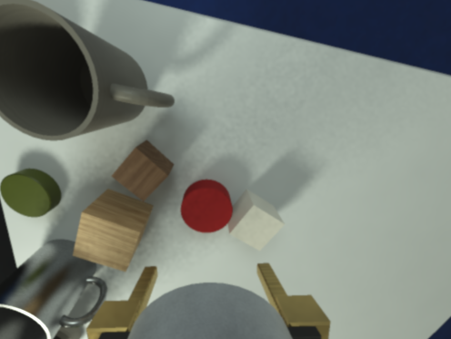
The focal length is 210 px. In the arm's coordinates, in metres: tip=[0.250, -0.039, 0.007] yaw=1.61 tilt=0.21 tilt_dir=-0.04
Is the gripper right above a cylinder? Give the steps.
Cylinder: pixel (206, 206)
Where the gripper would land: (207, 204)
Gap right in the image ≈ -0.001 m
Gap up in the image ≈ -0.003 m
Image right, in the arm's axes = (cos(yaw), sin(yaw)) = (cos(1.61), sin(1.61)) = (-0.039, 0.999)
Image up, in the arm's axes = (-sin(yaw), cos(yaw)) = (-0.999, -0.039)
Move = gap right * image right + gap up * image up = -0.001 * (-0.039, 0.999) + (-0.003) * (-0.999, -0.039) = (0.003, -0.001) m
New position = tip + move = (0.250, -0.039) + (0.003, -0.001) = (0.253, -0.040) m
Length of the move = sqrt(0.003^2 + (-0.001)^2) = 0.003 m
Lined up (within 0.02 m)? 0.003 < 0.02, so yes
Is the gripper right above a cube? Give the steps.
Cube: pixel (254, 220)
Where the gripper would land: (207, 204)
Gap right in the image ≈ 0.053 m
Gap up in the image ≈ -0.013 m
Image right, in the arm's axes = (cos(yaw), sin(yaw)) = (cos(1.61), sin(1.61)) = (-0.039, 0.999)
Image up, in the arm's axes = (-sin(yaw), cos(yaw)) = (-0.999, -0.039)
Move = gap right * image right + gap up * image up = 0.053 * (-0.039, 0.999) + (-0.013) * (-0.999, -0.039) = (0.011, 0.053) m
New position = tip + move = (0.250, -0.039) + (0.011, 0.053) = (0.261, 0.014) m
Length of the move = sqrt(0.011^2 + 0.053^2) = 0.054 m
Lined up (within 0.02 m)? 0.054 >= 0.02, so no
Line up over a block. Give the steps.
Block: pixel (143, 170)
Where the gripper would land: (207, 204)
Gap right in the image ≈ -0.065 m
Gap up in the image ≈ 0.048 m
Image right, in the arm's axes = (cos(yaw), sin(yaw)) = (cos(1.61), sin(1.61)) = (-0.039, 0.999)
Image up, in the arm's axes = (-sin(yaw), cos(yaw)) = (-0.999, -0.039)
Move = gap right * image right + gap up * image up = -0.065 * (-0.039, 0.999) + 0.048 * (-0.999, -0.039) = (-0.045, -0.067) m
New position = tip + move = (0.250, -0.039) + (-0.045, -0.067) = (0.205, -0.106) m
Length of the move = sqrt((-0.045)^2 + (-0.067)^2) = 0.081 m
Lined up to begin with (within 0.02 m)? 0.081 >= 0.02, so no
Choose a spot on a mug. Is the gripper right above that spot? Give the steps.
Mug: pixel (53, 72)
Where the gripper would land: (207, 204)
Gap right in the image ≈ -0.127 m
Gap up in the image ≈ 0.135 m
Image right, in the arm's axes = (cos(yaw), sin(yaw)) = (cos(1.61), sin(1.61)) = (-0.039, 0.999)
Image up, in the arm's axes = (-sin(yaw), cos(yaw)) = (-0.999, -0.039)
Move = gap right * image right + gap up * image up = -0.127 * (-0.039, 0.999) + 0.135 * (-0.999, -0.039) = (-0.130, -0.132) m
New position = tip + move = (0.250, -0.039) + (-0.130, -0.132) = (0.120, -0.171) m
Length of the move = sqrt((-0.130)^2 + (-0.132)^2) = 0.185 m
Lined up (within 0.02 m)? 0.185 >= 0.02, so no
